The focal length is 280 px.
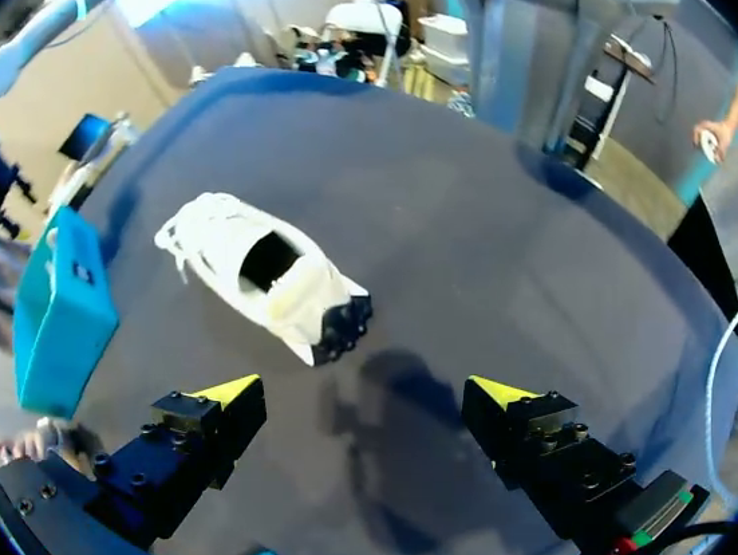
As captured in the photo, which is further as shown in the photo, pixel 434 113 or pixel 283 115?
pixel 283 115

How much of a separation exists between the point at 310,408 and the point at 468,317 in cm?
18.2

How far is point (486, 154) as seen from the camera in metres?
0.355

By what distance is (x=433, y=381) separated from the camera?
25.1cm

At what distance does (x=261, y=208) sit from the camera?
368 millimetres

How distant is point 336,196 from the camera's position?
35.6 centimetres

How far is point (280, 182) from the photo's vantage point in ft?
1.258

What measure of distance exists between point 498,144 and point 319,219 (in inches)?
11.36

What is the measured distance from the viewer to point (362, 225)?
0.331 m

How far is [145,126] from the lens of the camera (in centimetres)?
142.7

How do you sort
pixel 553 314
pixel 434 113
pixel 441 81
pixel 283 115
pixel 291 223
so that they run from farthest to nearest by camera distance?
pixel 441 81 > pixel 283 115 > pixel 434 113 > pixel 291 223 > pixel 553 314

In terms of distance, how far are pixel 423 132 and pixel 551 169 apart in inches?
7.97

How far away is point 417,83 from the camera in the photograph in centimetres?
174.0

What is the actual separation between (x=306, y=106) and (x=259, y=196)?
23.1 centimetres

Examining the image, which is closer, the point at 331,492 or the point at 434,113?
the point at 331,492

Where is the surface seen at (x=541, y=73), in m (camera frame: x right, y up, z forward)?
(0.399, 0.466, 0.431)

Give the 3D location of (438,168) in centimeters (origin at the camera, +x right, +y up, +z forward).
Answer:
(9.4, 14.6, 35.3)
